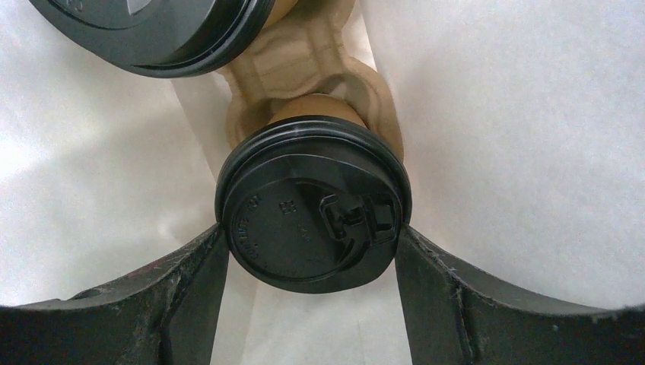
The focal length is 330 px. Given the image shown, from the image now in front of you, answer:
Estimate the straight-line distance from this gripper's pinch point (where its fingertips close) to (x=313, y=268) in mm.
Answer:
18

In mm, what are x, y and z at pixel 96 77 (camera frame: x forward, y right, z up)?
(187, -130, 61)

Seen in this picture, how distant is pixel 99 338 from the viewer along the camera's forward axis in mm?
58

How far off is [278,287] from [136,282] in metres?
0.07

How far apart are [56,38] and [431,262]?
0.22m

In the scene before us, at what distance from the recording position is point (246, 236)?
13.3cm

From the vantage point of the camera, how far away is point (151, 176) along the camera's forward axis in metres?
0.22

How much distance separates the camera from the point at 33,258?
0.621 feet

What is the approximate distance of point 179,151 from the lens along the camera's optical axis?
22.2 cm

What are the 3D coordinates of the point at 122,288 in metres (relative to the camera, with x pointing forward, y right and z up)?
(0.077, -0.048, -0.025)

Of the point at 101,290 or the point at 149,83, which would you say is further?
the point at 149,83

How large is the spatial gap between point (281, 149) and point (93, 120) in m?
0.14

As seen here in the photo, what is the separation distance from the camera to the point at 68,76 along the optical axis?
0.18m

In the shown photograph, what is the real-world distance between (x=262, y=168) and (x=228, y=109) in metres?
0.12

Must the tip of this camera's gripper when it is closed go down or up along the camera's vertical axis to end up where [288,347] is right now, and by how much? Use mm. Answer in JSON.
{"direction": "down", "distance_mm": 131}

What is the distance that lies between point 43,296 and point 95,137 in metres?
0.10

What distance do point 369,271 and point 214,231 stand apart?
0.219ft

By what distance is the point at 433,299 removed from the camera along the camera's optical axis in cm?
9.9

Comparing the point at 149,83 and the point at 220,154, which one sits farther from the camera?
the point at 220,154

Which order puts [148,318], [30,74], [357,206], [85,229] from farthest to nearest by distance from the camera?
[85,229] → [30,74] → [357,206] → [148,318]

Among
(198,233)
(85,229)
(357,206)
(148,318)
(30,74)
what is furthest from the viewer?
(198,233)

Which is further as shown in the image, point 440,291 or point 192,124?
point 192,124

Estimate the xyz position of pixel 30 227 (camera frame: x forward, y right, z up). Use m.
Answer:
(0.185, -0.167, -0.025)

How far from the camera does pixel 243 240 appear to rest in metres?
0.13

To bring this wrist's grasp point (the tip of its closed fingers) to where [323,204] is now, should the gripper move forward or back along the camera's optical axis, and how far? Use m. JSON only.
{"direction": "back", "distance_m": 0.022}

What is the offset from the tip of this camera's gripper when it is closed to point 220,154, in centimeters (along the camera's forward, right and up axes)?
(8.8, -7.0, 4.2)

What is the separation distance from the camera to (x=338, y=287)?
147 millimetres
